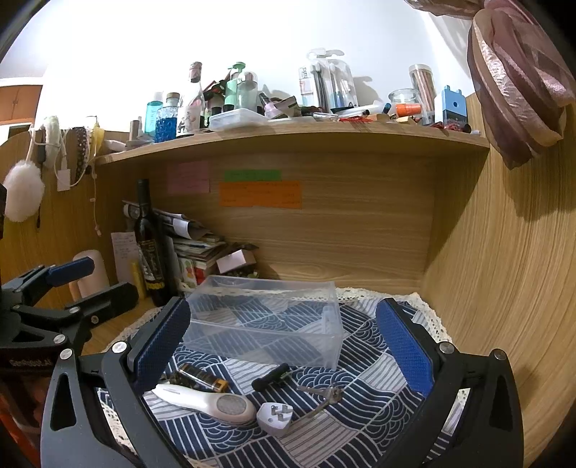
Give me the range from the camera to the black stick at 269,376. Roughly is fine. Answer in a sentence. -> The black stick at 269,376 appears at a camera distance of 262 mm.
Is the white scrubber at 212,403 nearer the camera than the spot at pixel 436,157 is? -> yes
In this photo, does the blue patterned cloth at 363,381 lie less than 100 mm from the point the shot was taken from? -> no
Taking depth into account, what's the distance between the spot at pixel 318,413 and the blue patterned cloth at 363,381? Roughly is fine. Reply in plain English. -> Straight-line distance, the spot at pixel 318,413 to the blue patterned cloth at 363,381: 85 mm.
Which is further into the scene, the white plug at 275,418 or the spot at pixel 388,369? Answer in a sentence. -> For the white plug at 275,418 versus the spot at pixel 388,369, the deeper object is the spot at pixel 388,369.
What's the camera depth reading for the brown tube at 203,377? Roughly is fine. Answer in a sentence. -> The range from the camera to the brown tube at 203,377 is 257 mm.
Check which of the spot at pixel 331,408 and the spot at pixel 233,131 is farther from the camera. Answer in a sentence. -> For the spot at pixel 331,408 versus the spot at pixel 233,131, the deeper object is the spot at pixel 233,131.
